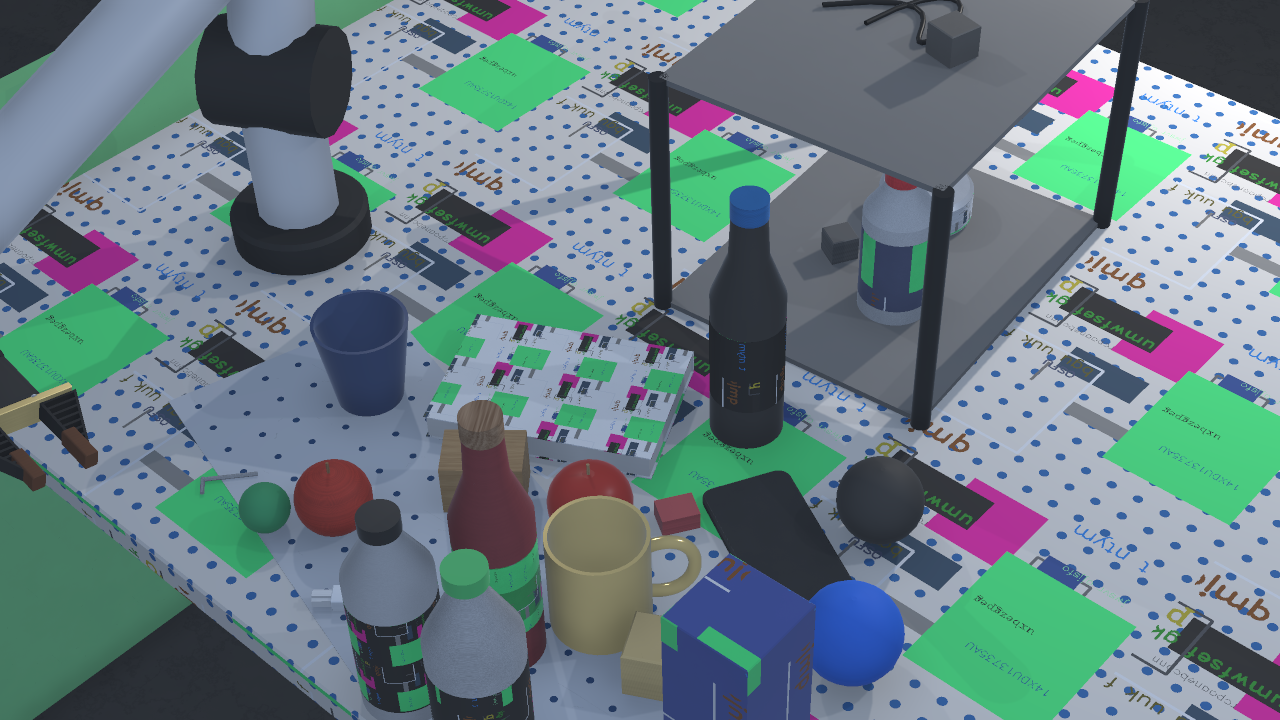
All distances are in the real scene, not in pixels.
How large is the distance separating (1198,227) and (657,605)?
0.656 meters

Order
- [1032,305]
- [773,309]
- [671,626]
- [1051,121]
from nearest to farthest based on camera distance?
[671,626] → [773,309] → [1032,305] → [1051,121]

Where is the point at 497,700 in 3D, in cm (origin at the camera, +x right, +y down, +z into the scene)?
(-9.0, 21.6, 122.7)

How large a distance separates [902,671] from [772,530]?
0.516 ft

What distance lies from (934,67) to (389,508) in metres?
0.579

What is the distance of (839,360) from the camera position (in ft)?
5.333

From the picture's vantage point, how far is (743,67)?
1540 mm

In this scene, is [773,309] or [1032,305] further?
[1032,305]

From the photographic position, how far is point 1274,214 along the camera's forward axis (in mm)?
1763

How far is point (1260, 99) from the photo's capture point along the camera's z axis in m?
2.959

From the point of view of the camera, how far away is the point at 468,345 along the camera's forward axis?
63.93 inches

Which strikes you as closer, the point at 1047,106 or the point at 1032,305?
the point at 1032,305

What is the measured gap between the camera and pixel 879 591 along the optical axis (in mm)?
1358

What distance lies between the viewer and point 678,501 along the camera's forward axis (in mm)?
1496

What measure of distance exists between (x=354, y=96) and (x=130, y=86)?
430 millimetres

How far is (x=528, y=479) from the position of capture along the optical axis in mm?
1530

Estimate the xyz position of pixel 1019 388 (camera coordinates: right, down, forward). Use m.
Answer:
(0.314, 0.024, 1.602)
